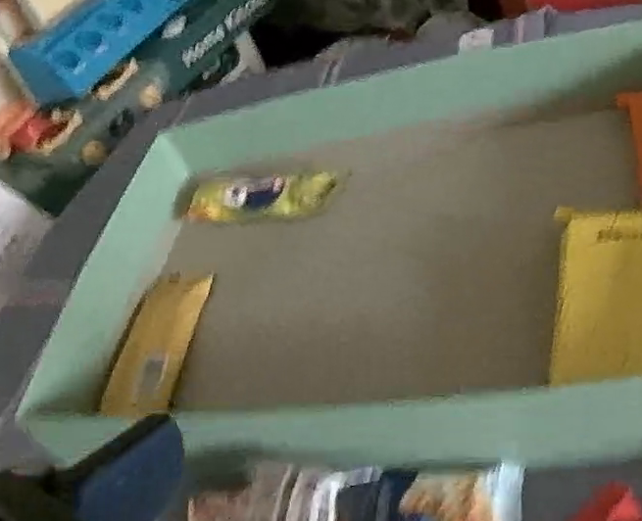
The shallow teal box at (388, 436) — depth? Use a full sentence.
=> The range from the camera to the shallow teal box at (388, 436) is 27.7 cm.
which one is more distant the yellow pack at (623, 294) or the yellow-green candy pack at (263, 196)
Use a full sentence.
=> Of the two, the yellow pack at (623, 294) and the yellow-green candy pack at (263, 196), the farther is the yellow-green candy pack.
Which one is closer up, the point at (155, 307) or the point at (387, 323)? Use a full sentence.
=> From the camera's viewpoint, the closer of the point at (155, 307) and the point at (387, 323) is the point at (387, 323).
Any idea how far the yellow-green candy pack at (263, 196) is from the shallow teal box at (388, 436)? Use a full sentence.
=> A string stretched from the yellow-green candy pack at (263, 196) to the shallow teal box at (388, 436) would measure 22.0 cm.
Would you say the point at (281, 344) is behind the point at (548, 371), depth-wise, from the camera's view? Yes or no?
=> yes
